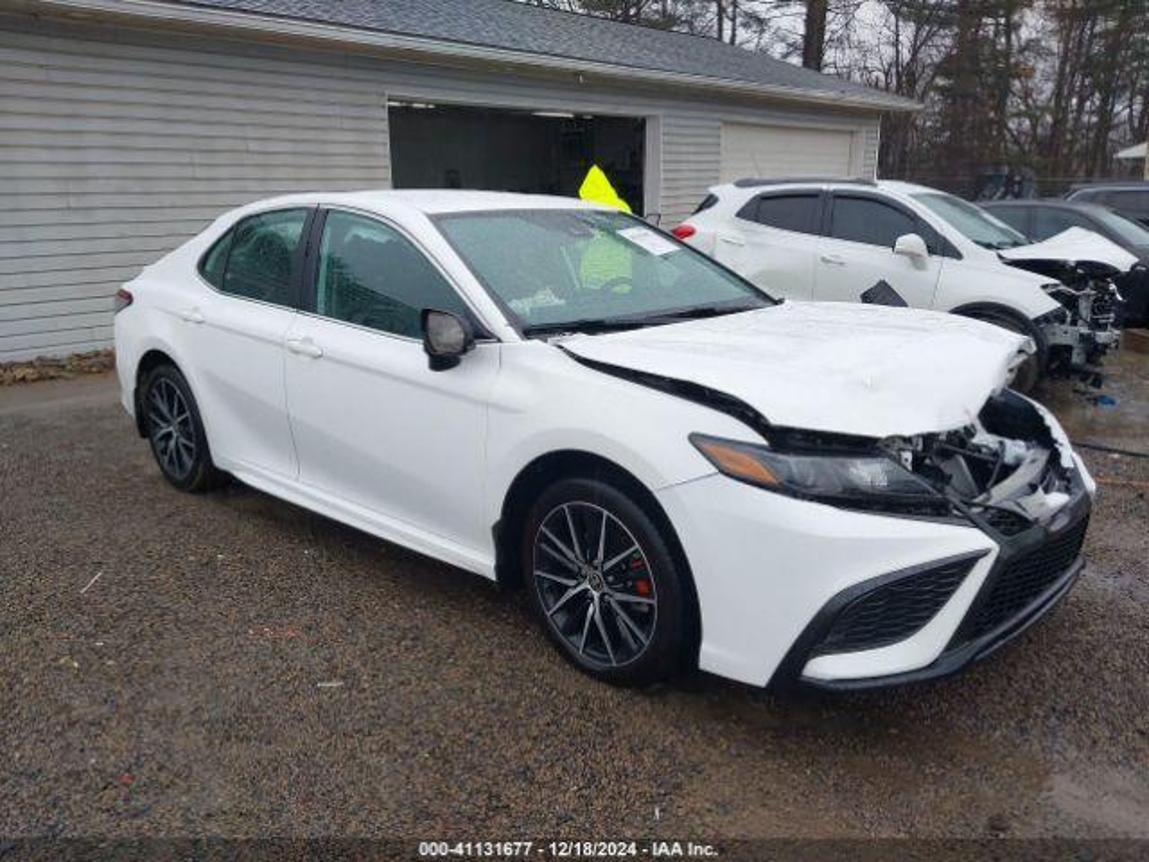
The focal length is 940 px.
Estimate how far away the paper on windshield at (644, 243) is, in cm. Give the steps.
Edges: (617, 232), (679, 248)
Physical span ≈ 28.7 cm
Apparent span = √((679 − 617)² + (248 − 232)²) = 64 px
Depth = focal length × physical span ÷ apparent span = 940 × 28.7 ÷ 64 = 421.5 cm
